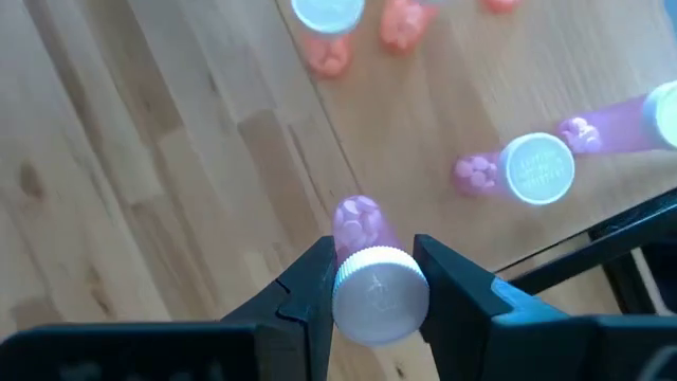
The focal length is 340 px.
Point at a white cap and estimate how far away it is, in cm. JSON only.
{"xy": [382, 292], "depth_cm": 8.6}
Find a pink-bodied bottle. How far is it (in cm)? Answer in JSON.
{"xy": [527, 173], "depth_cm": 12.5}
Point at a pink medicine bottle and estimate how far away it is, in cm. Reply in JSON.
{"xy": [330, 17], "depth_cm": 12.7}
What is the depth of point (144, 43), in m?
0.323
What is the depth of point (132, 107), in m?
0.324
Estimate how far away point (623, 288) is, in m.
0.338
